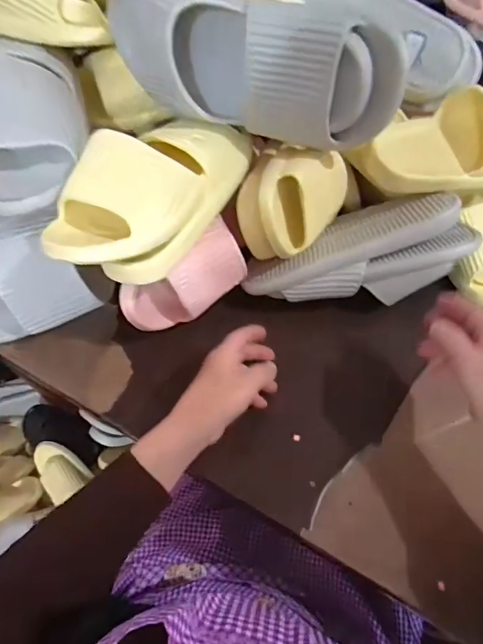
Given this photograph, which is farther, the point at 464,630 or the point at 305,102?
the point at 305,102

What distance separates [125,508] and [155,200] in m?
0.263

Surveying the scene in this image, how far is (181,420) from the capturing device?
359mm

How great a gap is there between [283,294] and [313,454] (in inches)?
7.29

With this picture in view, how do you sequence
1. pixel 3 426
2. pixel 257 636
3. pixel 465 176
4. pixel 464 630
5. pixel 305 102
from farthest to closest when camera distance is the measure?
pixel 3 426 → pixel 465 176 → pixel 305 102 → pixel 464 630 → pixel 257 636

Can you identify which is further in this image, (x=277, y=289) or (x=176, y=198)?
(x=277, y=289)

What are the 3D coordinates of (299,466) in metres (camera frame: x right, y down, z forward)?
(0.060, 0.151, 0.407)

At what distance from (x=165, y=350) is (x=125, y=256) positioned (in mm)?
160

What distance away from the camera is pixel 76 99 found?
0.498 m

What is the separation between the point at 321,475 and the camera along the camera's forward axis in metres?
0.401

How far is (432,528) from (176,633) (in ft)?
0.870

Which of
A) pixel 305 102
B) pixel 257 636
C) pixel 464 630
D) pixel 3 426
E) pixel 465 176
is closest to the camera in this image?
pixel 257 636

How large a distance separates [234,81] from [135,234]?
0.713 feet

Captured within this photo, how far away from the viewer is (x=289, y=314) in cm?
52.7

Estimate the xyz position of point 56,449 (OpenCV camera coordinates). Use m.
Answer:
(-0.412, 0.290, 0.928)

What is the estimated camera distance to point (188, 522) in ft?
1.910

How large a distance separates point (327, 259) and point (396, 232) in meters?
0.081

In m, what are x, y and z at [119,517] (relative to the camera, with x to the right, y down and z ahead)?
(-0.100, 0.163, 0.332)

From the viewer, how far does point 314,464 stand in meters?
0.408

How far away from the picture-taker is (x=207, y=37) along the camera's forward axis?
44.6cm

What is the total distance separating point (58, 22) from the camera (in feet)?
1.610

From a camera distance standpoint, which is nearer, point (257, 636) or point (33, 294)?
point (257, 636)

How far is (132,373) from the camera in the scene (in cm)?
47.1
